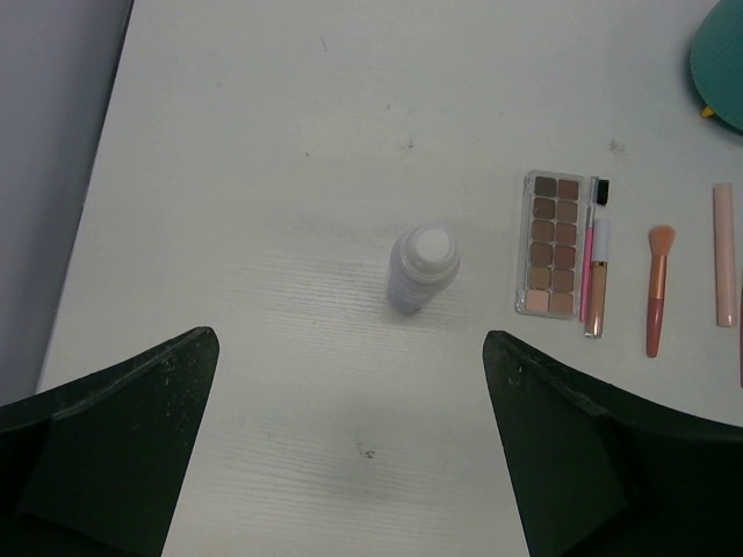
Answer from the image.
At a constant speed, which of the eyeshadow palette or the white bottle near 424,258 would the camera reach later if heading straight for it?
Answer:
The eyeshadow palette
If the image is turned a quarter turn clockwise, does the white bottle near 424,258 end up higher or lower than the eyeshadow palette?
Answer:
Higher
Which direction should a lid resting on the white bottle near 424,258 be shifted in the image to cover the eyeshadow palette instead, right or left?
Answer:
Right
